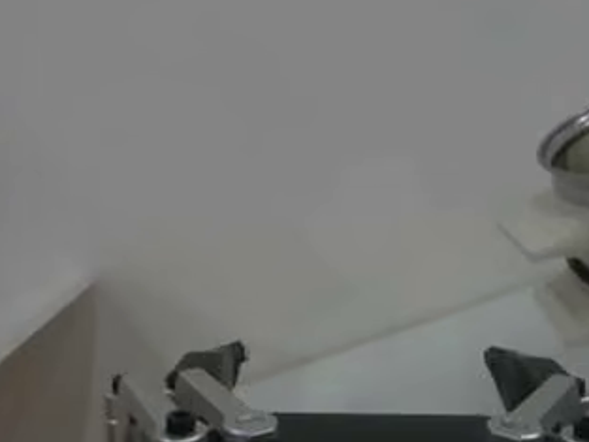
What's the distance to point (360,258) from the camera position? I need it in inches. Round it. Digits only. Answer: 29
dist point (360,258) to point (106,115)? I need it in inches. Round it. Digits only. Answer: 13
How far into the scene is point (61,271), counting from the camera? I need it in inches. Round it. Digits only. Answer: 31
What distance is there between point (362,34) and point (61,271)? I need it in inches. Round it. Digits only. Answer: 18
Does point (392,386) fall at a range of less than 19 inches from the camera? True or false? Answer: false
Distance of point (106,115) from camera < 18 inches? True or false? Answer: false
